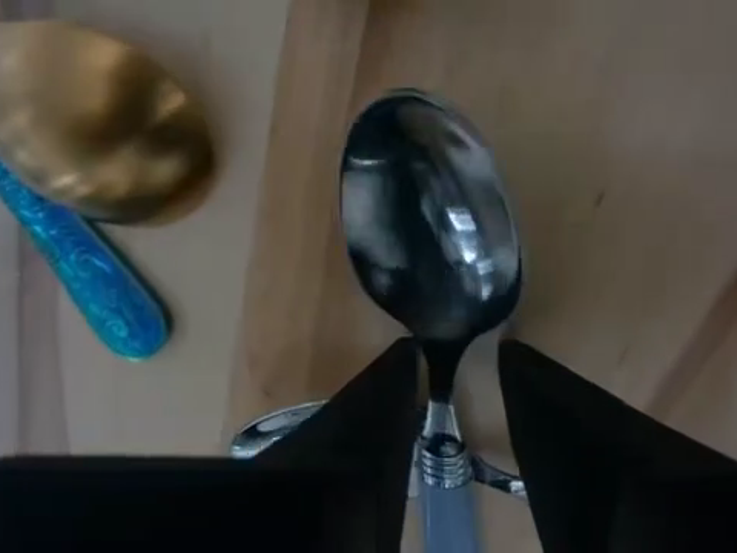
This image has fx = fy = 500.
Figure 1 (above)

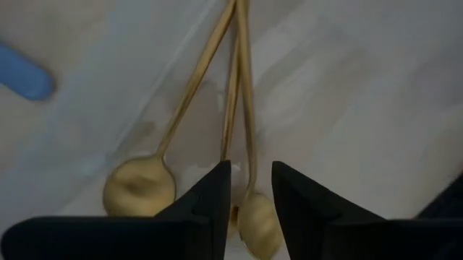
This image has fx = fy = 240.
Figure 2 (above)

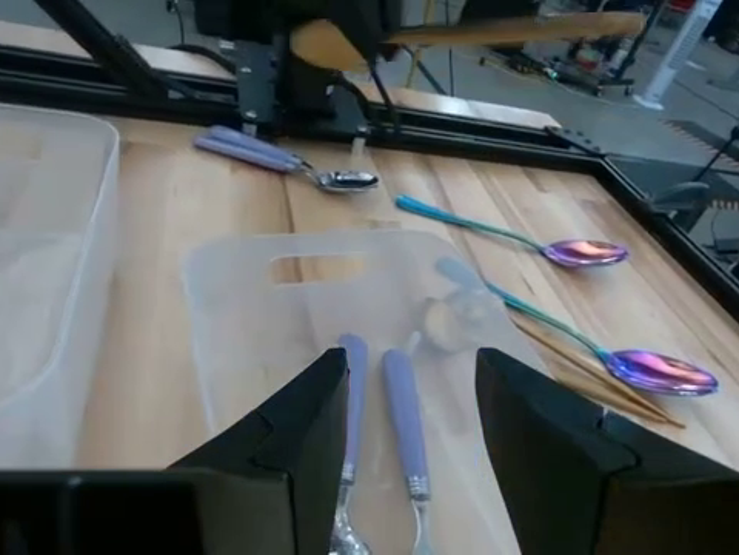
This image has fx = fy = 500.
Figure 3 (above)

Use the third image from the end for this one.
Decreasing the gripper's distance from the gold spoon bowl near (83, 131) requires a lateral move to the left.
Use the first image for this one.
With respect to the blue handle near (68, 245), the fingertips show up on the right side of the frame.
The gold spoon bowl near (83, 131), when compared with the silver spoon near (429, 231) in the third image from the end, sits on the left.
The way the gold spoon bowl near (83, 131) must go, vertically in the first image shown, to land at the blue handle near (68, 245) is down.
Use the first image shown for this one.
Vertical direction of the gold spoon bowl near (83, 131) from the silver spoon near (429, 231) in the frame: up
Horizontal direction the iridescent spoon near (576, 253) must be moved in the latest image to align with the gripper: left.
